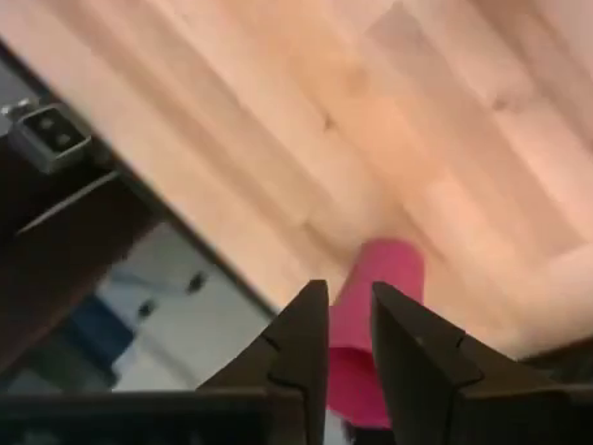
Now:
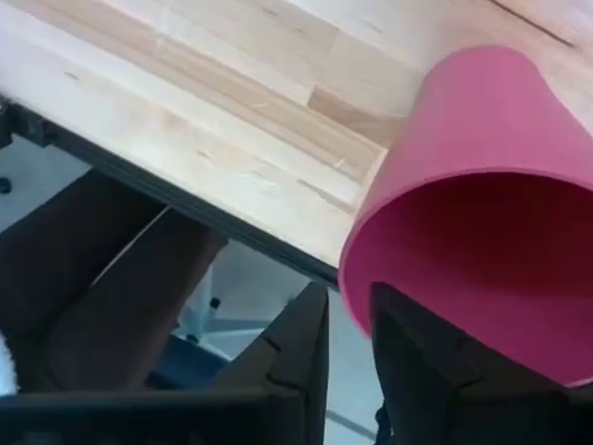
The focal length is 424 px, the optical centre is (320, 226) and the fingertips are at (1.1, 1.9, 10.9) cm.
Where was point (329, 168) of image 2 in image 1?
[293, 257]
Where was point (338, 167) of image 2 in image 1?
[298, 258]
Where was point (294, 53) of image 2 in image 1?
[304, 200]
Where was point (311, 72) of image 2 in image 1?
[309, 211]
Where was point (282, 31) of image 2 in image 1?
[302, 188]
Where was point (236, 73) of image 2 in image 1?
[266, 194]
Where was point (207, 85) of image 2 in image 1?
[246, 191]
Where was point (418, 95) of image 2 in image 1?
[361, 249]
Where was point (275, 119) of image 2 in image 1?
[275, 223]
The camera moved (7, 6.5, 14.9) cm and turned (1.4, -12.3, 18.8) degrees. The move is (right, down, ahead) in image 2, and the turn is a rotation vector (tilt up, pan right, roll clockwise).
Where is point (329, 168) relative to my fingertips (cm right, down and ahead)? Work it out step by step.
Same point in image 1: (293, 257)
Lens distortion: small
Without the rotation = (293, 257) rotated by (-1.4, 12.3, -18.8) degrees = (396, 260)
Parallax in y = 260 - 168 = 92 px
Pixels from centre = 260 - 226 = 34 px
Depth = (focal length * move down - pixels from centre * move ahead) / parallax = (424 * 6.5 - 34 * 14.9) / 92 = (2756 - 506.6) / 92 = 2249.4 / 92 = 24.4 cm
Right of the camera = (x - centre x) * depth / focal length = (329 - 320) * 24.4 / 424 = 0.5 cm
Down from the camera = (y - centre y) * depth / focal length = (168 - 226) * 24.4 / 424 = -3.3 cm
From the fingertips = (right, down, depth) - fingertips = (0.5, -3.3, 24.4) - (1.1, 1.9, 10.9) = (-0.6, -5.2, 13.5) cm
Between the fingers? no
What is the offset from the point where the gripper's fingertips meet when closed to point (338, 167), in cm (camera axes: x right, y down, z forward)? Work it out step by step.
Same point in image 1: (298, 258)
Lens distortion: small
Without the rotation = (298, 258) rotated by (-1.4, 12.3, -18.8) degrees = (402, 259)
Parallax in y = 259 - 167 = 92 px
Pixels from centre = 259 - 226 = 33 px
Depth = (focal length * move down - pixels from centre * move ahead) / parallax = (424 * 6.5 - 33 * 14.9) / 92 = (2756 - 491.7) / 92 = 2264.3 / 92 = 24.6 cm
Right of the camera = (x - centre x) * depth / focal length = (338 - 320) * 24.6 / 424 = 1.0 cm
Down from the camera = (y - centre y) * depth / focal length = (167 - 226) * 24.6 / 424 = -3.4 cm
From the fingertips = (right, down, depth) - fingertips = (1.0, -3.4, 24.6) - (1.1, 1.9, 10.9) = (-0.1, -5.3, 13.7) cm
Between the fingers? no
